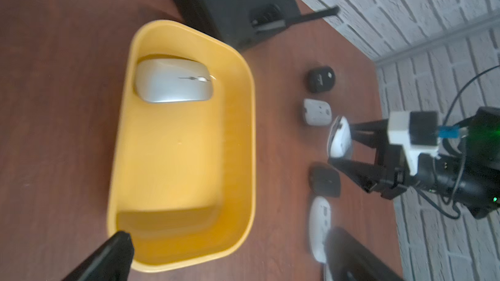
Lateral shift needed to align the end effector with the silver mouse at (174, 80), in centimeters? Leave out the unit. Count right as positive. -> -7.4
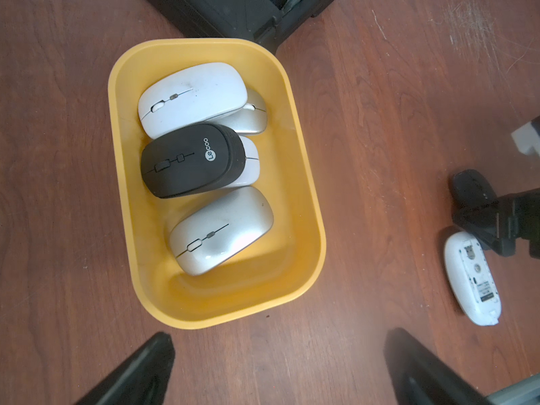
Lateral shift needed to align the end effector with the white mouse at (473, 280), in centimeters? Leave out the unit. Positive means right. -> +24.6
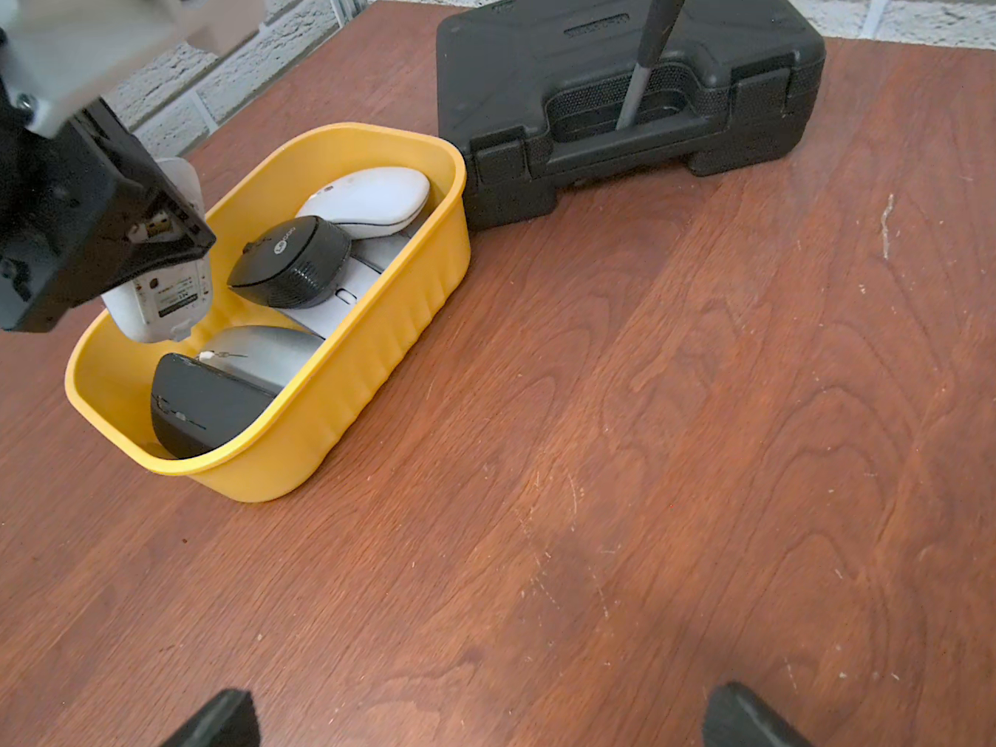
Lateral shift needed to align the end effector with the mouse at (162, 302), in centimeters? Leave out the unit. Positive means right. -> -15.6
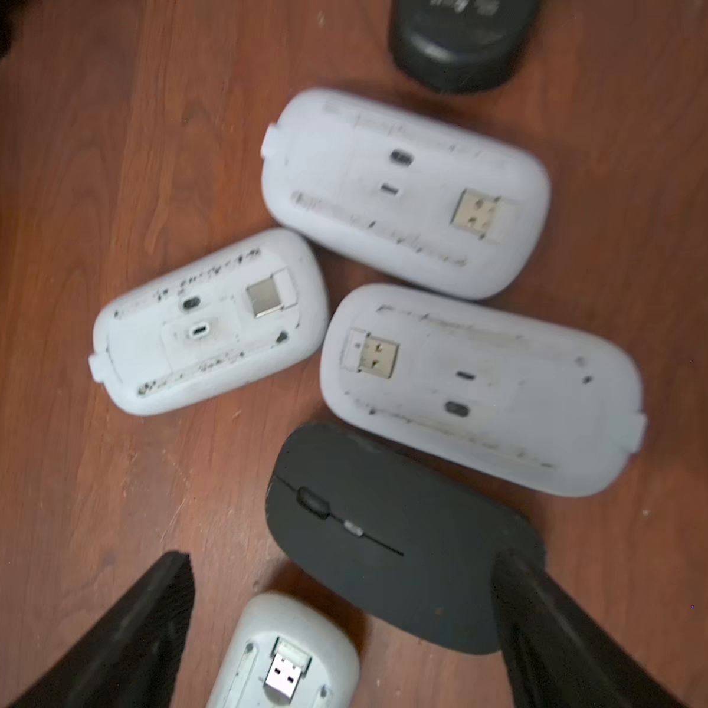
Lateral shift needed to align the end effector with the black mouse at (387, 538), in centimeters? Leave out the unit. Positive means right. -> +1.6
